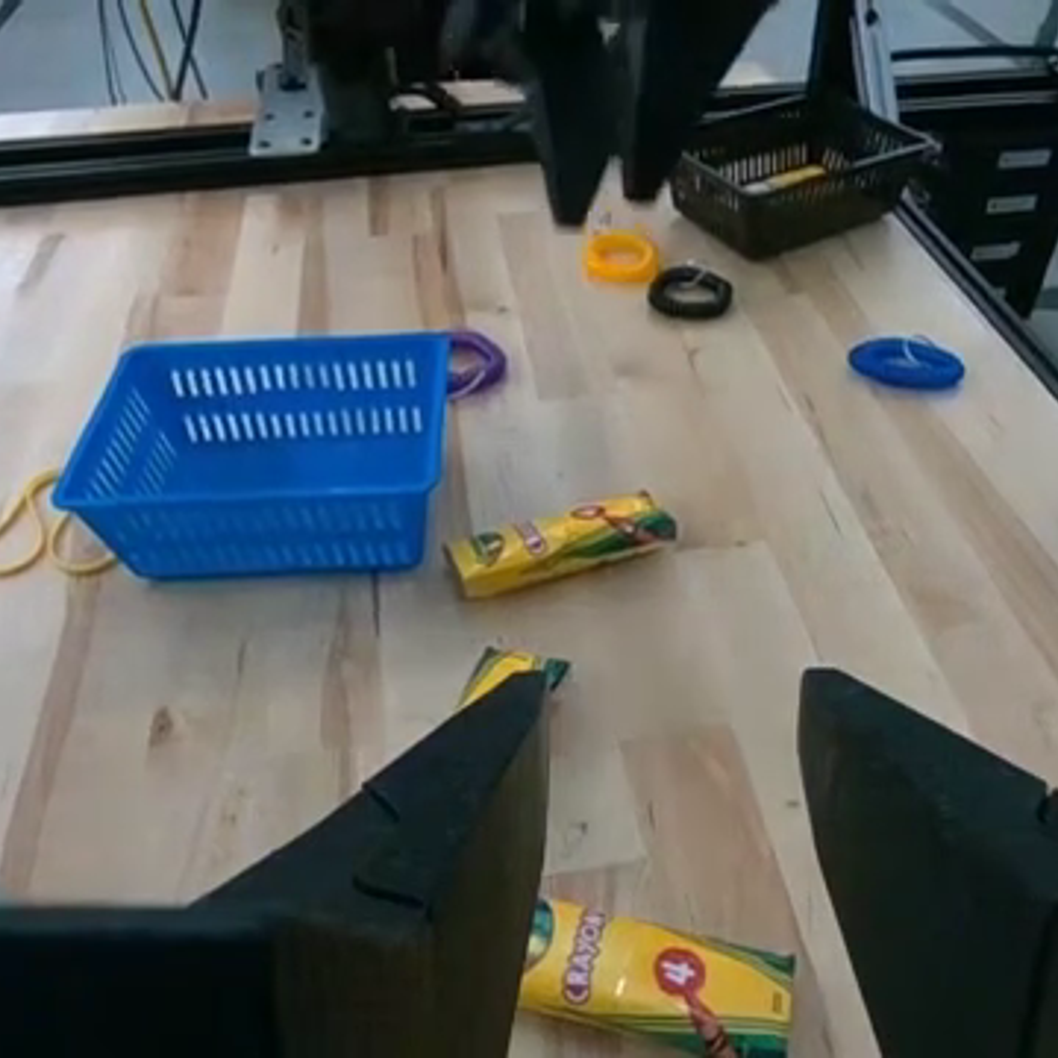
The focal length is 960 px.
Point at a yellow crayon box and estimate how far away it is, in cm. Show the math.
Position in the image: (609, 530)
Endpoints: (455, 573), (668, 514)
Span in the image = √((668 − 455)² + (573 − 514)²) = 221 px
Real span ≈ 9.5 cm
Depth = focal length × real span / span in the image = 960 × 9.5 / 221 = 41.3 cm
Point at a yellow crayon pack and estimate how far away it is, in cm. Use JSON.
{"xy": [656, 983], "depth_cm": 27.2}
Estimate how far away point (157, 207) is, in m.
0.659
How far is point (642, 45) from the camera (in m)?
0.296
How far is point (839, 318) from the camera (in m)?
0.559
